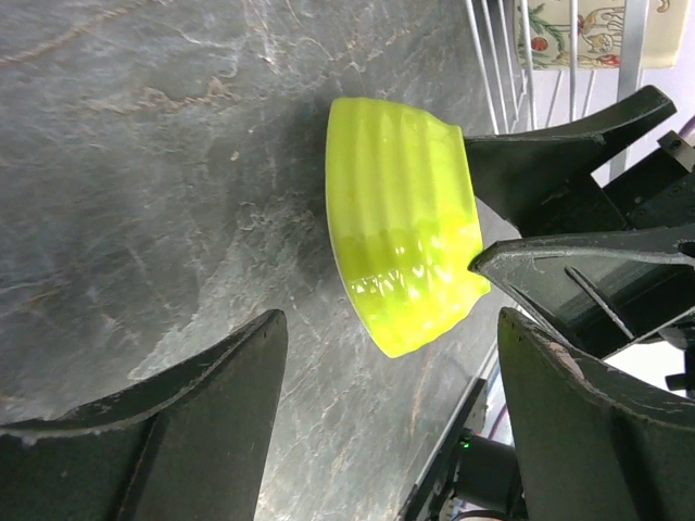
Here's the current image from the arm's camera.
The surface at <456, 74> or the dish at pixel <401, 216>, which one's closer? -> dish at pixel <401, 216>
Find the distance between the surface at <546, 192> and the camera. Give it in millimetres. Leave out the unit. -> 244
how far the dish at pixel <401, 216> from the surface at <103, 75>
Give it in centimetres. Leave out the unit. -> 9.3
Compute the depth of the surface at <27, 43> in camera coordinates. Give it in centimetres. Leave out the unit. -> 11.0
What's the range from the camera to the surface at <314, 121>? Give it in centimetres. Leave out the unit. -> 19.9
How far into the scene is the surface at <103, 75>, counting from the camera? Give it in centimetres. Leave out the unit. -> 12.4
